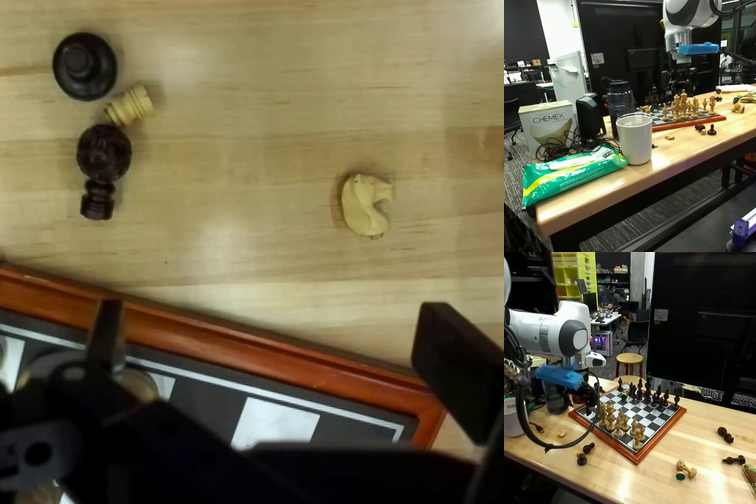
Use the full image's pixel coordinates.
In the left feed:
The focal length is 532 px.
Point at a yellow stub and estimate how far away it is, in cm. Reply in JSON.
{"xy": [130, 106], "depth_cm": 24.9}
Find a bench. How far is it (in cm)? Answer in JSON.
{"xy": [259, 86], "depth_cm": 26.0}
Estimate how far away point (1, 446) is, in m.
0.099
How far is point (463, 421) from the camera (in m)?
0.135
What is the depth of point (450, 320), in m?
0.143
